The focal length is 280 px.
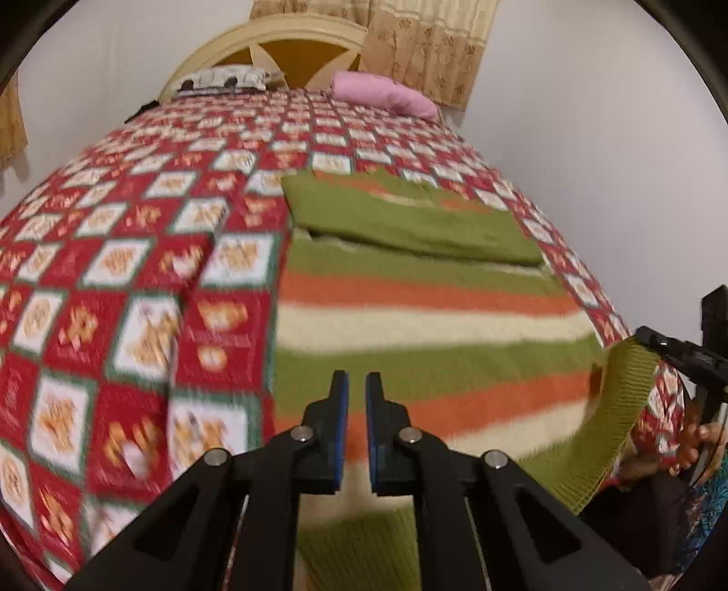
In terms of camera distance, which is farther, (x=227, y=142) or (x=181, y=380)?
(x=227, y=142)

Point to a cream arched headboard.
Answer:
[291, 41]

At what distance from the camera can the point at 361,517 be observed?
14.3 cm

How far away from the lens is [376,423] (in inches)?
3.34

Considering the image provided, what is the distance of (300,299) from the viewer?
0.23 m

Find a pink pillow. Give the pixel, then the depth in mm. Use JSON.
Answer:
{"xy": [387, 92], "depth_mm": 1020}

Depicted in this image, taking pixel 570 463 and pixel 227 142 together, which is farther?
pixel 227 142

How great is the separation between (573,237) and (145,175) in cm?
191.1

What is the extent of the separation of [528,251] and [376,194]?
0.846 feet

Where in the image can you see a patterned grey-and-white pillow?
(223,77)

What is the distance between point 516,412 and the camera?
20.8 cm

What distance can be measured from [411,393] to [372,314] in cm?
7.5

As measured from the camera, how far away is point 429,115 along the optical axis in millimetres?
1112

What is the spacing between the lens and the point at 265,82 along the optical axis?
3.328ft

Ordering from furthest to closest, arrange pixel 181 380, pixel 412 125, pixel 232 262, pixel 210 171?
pixel 412 125 → pixel 210 171 → pixel 232 262 → pixel 181 380

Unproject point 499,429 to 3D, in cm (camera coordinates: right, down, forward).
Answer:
(12.0, 10.0, 19.6)

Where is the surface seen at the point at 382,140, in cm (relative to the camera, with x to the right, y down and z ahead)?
(7.8, -48.2, 68.1)

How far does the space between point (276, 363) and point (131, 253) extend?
0.771 ft

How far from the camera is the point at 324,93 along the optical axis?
1.21m

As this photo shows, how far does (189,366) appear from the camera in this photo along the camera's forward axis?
0.18 m
